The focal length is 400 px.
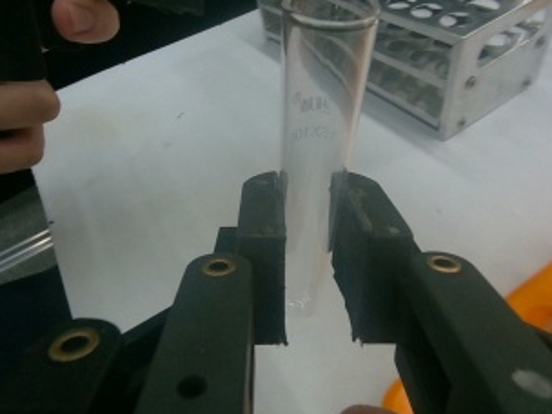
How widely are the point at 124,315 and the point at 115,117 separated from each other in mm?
217

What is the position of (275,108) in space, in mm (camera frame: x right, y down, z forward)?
(-1, -84, 338)

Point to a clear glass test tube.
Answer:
[322, 140]

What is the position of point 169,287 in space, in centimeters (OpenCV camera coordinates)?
(-6.2, 4.7, 23.0)

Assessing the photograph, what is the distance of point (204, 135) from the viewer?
1.076ft

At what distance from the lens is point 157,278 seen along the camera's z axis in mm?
236

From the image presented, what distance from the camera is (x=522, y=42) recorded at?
26.1 cm

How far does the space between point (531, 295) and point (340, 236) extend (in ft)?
0.310

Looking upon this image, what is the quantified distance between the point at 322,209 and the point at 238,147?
23.0cm

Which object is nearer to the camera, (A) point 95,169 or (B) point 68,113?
(A) point 95,169

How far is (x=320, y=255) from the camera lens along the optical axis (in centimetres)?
9.6

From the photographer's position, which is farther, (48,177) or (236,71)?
(236,71)

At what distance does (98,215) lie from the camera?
0.284 meters

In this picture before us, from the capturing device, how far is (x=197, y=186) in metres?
0.287

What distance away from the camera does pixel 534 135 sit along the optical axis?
0.263 m

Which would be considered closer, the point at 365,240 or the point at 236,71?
the point at 365,240

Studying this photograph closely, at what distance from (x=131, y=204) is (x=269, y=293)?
0.231m

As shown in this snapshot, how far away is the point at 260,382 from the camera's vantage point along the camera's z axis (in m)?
0.184
